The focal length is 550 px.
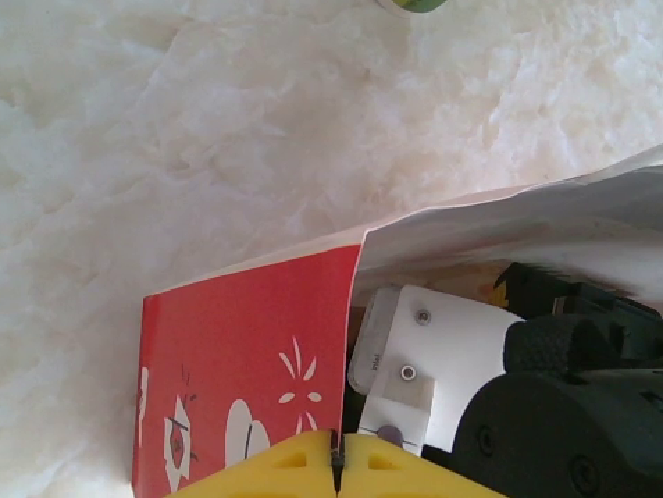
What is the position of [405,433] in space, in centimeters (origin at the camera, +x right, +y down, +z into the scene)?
(2.5, 6.2, 18.1)

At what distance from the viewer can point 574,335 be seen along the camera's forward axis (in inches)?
8.09

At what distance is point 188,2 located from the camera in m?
0.360

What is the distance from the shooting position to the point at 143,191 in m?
0.334

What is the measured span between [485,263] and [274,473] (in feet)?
0.625

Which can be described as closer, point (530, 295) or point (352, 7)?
point (530, 295)

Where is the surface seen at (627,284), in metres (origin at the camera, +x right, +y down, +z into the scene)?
(0.127, 0.015, 0.232)

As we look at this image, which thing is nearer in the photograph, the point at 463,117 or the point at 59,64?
the point at 59,64

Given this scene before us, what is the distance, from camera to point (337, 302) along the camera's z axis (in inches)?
4.12

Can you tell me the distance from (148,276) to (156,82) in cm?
12.2

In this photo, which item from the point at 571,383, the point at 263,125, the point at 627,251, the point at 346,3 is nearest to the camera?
the point at 571,383

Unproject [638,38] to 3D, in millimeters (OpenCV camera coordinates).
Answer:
(299, -205, 530)

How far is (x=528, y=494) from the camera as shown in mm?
98

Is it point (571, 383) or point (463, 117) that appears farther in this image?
point (463, 117)

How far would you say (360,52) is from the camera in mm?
406

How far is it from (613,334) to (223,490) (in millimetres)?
192

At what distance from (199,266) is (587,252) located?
0.223 m

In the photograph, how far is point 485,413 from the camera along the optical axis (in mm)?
114

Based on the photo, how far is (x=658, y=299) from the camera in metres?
0.236

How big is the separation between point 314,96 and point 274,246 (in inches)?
4.39

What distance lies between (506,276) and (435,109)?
0.212 meters

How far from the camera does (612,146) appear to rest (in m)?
0.497

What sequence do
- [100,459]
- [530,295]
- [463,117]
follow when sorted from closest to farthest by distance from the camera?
1. [530,295]
2. [100,459]
3. [463,117]
